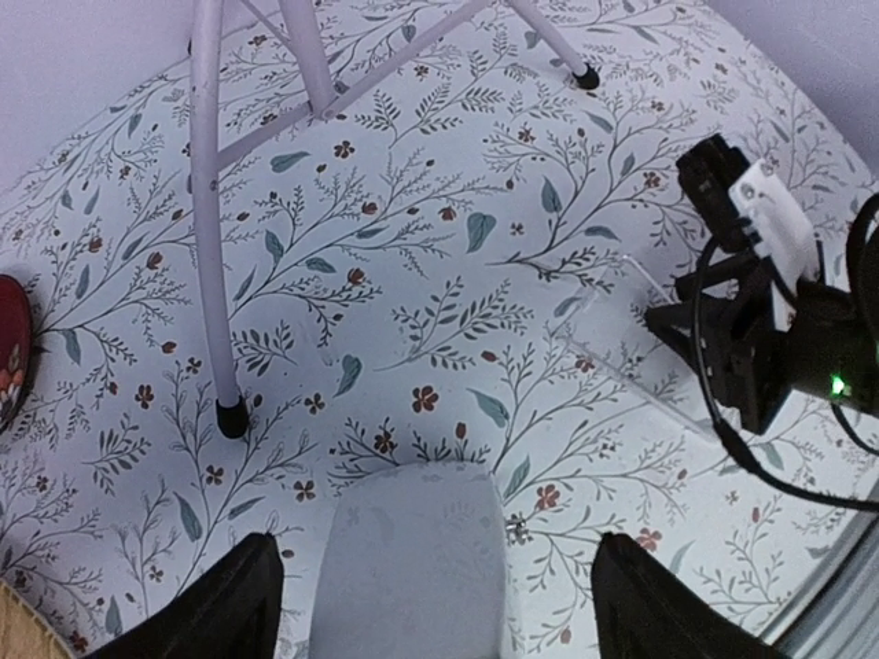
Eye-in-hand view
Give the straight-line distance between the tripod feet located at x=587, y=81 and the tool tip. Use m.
0.388
